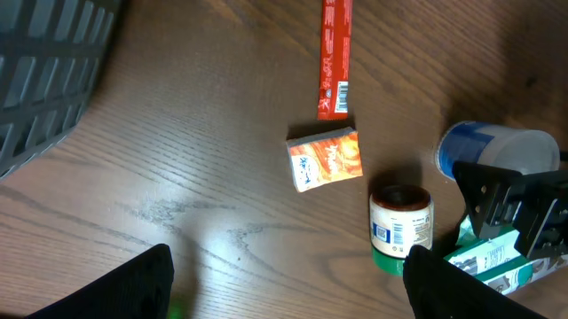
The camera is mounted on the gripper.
> which closer to fingertip, the orange packet or the red stick pack
Format: JSON
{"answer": "orange packet"}
> vertical offset, wrist-cam image, gripper line to the green lid seen at (389, 264)
Use centimetres. Format: JSON Positive means down.
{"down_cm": 17.4}
> How far sideways must you move the gripper to be aligned with the green lid seen at (389, 264), in centimetres? Format: JSON Use signs: + is left.
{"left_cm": -11.6}
> Along the tool's pointing axis, how far past the tip is the green lid seen at (389, 264), in centimetres? Format: JSON
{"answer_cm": 16.6}
